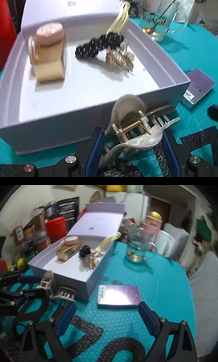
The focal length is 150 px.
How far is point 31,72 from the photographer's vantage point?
0.765 feet

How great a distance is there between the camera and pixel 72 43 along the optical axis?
29.4 cm

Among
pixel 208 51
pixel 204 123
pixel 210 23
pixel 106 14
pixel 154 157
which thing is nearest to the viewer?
pixel 154 157

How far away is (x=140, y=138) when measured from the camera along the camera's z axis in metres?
0.11

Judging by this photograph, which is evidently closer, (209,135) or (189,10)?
(209,135)

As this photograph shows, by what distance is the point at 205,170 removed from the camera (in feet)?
0.18

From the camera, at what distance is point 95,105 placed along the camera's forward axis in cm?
12.3

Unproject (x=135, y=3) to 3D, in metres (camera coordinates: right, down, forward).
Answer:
(0.106, -0.387, 0.575)

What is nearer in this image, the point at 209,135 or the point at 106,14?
the point at 209,135

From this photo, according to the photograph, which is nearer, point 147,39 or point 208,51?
point 147,39

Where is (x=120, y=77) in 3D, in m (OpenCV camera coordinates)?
(0.017, -0.017, 0.230)

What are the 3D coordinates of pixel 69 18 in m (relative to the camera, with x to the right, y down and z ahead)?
(-0.082, -0.138, 0.261)

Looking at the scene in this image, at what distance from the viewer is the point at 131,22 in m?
0.27

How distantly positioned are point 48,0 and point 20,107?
23.8cm

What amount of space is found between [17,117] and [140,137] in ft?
0.54

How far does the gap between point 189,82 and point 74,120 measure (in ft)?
0.43

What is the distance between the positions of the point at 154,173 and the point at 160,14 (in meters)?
0.30

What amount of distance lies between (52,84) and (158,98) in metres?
0.16

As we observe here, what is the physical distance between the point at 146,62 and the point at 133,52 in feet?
0.16

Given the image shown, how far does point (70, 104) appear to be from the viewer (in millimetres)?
193

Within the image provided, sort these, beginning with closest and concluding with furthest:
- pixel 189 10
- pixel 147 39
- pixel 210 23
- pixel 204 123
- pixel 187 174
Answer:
pixel 187 174, pixel 204 123, pixel 147 39, pixel 189 10, pixel 210 23

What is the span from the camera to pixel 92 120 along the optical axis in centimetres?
13.6

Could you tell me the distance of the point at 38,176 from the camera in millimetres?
67
